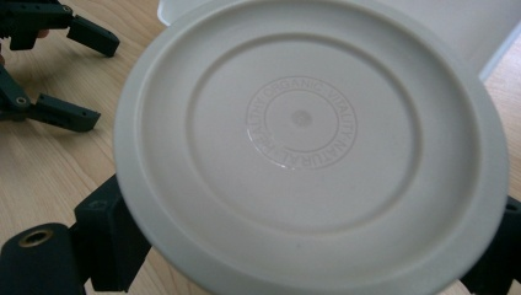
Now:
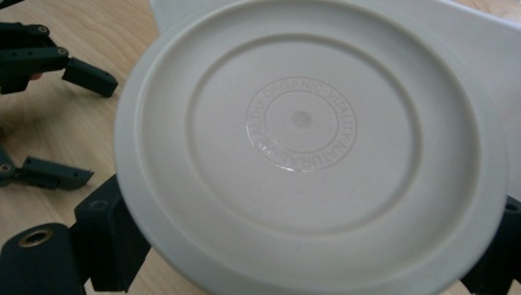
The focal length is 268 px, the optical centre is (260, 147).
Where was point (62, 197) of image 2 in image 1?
[71, 139]
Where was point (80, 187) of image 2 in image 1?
[88, 130]
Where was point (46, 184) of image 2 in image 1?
[57, 122]
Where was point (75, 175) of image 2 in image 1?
[84, 114]
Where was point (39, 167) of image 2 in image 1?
[51, 103]
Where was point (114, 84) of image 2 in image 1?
[116, 42]
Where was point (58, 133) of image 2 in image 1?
[65, 88]
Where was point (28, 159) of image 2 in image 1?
[41, 95]
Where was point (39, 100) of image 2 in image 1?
[46, 61]
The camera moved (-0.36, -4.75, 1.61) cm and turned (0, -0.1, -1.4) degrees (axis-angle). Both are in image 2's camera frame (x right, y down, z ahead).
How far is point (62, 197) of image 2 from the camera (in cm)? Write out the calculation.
Match in image 1: (71, 139)
Lens distortion: small
Corrected for the turn = (71, 139) rotated by (0, 0.1, 1.4) degrees = (72, 134)
Disparity in y = 134 − 197 = -63 px
Pixels from centre = 134 − 147 = -13 px
Depth = (focal length × move down − pixels from centre × move ahead) ÷ disparity = (268 × (-4.75) − (-13) × 1.61) ÷ (-63) = (-1273 − (-20.93)) ÷ (-63) = -1252.07 ÷ (-63) = 19.9 cm
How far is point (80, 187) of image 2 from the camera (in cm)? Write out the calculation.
Match in image 1: (88, 130)
Lens distortion: small
Corrected for the turn = (88, 130) rotated by (0, 0.1, 1.4) degrees = (89, 126)
Disparity in y = 126 − 187 = -61 px
Pixels from centre = 126 − 147 = -21 px
Depth = (focal length × move down − pixels from centre × move ahead) ÷ disparity = (268 × (-4.75) − (-21) × 1.61) ÷ (-61) = (-1273 − (-33.81)) ÷ (-61) = -1239.19 ÷ (-61) = 20.3 cm
